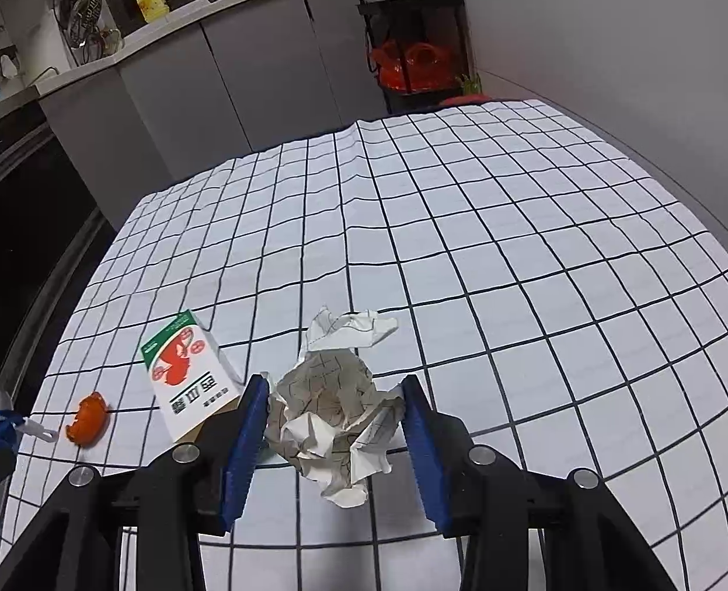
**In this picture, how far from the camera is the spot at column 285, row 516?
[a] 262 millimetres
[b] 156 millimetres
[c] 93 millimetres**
b

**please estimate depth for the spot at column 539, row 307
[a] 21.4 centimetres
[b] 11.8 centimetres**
a

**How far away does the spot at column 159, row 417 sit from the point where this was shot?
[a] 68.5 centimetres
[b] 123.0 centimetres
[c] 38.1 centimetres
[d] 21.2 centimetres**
d

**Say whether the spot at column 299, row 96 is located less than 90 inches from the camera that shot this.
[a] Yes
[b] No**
a

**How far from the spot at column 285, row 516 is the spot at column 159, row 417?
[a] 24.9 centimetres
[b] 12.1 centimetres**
b

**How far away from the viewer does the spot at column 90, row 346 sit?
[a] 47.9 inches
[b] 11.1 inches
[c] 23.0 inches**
b

